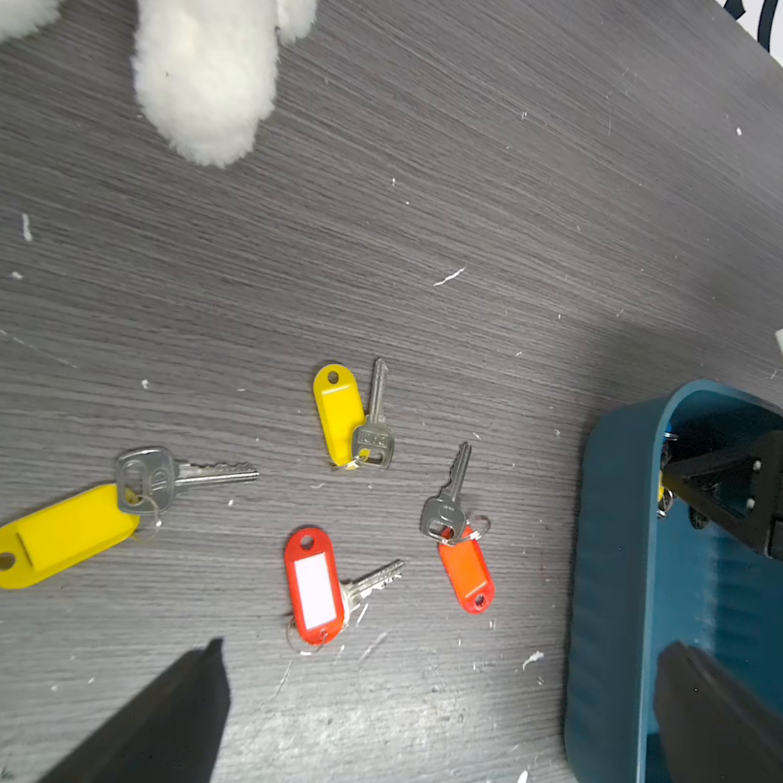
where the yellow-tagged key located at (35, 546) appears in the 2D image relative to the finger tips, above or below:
above
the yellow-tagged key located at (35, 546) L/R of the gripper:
left
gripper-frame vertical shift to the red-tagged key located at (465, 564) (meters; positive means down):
+0.10
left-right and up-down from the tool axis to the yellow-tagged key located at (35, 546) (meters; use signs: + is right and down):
(-0.14, +0.03)
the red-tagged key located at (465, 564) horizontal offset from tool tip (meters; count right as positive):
+0.02
